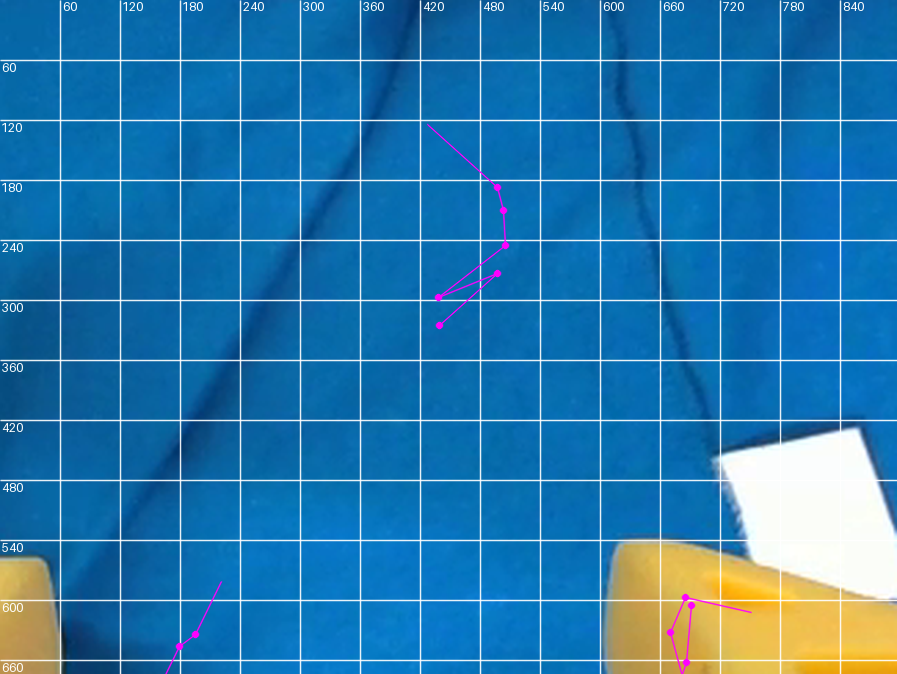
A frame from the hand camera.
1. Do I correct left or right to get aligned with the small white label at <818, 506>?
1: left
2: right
2
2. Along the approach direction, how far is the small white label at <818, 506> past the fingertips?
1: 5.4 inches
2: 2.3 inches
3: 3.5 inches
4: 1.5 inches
3
